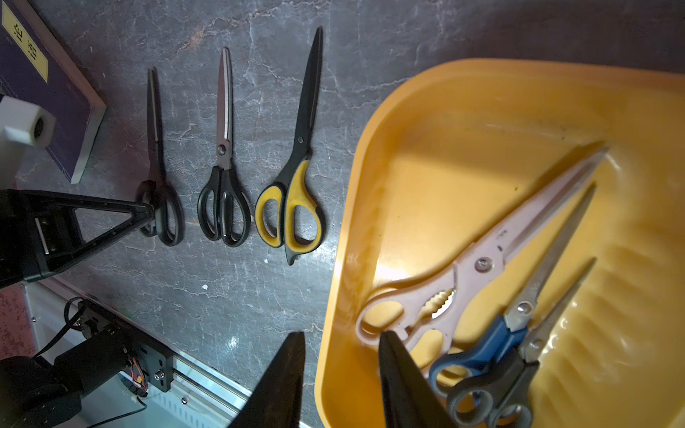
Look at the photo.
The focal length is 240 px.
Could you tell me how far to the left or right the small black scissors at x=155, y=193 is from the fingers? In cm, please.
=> From here, 20.8 centimetres left.
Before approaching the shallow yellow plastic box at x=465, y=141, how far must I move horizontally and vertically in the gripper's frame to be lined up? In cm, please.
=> You'd move 8.4 centimetres right and 5.5 centimetres up.
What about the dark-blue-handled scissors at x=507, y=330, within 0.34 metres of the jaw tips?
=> Yep
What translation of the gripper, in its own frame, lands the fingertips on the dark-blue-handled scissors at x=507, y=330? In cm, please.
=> Go 12.1 centimetres right, 6.1 centimetres down and 5.7 centimetres forward.
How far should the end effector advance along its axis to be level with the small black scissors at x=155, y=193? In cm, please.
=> It's 18.6 centimetres.
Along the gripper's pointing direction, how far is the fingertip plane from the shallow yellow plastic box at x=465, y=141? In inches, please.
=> Looks like 4.1 inches.
